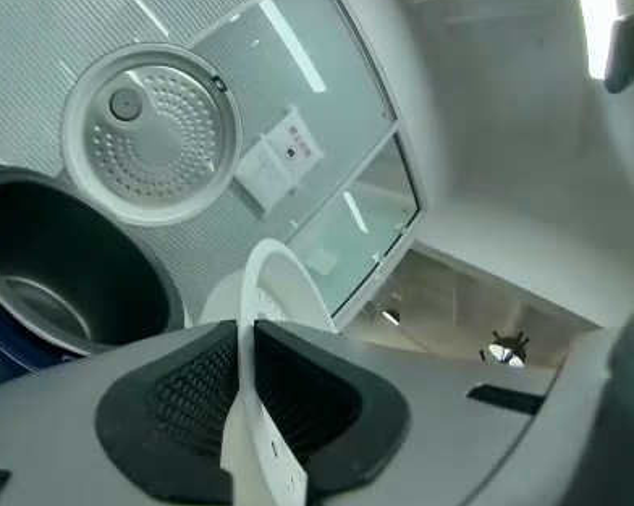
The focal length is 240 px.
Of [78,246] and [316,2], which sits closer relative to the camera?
[78,246]

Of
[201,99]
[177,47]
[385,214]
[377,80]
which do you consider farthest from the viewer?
[385,214]

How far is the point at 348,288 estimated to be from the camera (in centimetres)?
214.4

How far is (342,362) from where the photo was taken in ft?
0.267

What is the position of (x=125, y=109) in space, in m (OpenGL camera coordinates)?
(-0.238, 0.180, -0.212)

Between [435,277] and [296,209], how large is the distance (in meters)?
3.639

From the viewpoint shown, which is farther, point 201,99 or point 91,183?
point 201,99

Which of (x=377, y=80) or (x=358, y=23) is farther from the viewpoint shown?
(x=377, y=80)

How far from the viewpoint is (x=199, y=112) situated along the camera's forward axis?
0.294 metres

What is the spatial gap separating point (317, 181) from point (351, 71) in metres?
0.688

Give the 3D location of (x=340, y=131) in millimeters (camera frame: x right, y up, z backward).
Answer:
(162, 685, -1330)

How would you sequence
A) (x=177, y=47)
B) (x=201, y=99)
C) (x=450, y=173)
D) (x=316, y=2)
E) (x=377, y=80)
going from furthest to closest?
1. (x=450, y=173)
2. (x=377, y=80)
3. (x=316, y=2)
4. (x=201, y=99)
5. (x=177, y=47)

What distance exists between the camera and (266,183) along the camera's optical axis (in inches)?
45.73

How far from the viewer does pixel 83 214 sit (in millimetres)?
214

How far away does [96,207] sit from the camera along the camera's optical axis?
0.739 ft

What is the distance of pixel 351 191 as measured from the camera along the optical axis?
166.3 cm

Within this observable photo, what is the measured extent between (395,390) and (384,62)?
1815 millimetres

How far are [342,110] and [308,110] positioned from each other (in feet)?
0.802

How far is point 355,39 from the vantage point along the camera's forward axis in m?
1.141

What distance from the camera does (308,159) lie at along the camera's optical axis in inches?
49.54

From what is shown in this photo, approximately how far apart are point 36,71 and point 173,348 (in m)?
1.150

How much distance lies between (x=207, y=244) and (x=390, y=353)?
46.64 inches

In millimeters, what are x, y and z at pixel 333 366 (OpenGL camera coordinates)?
(6, -36, -79)
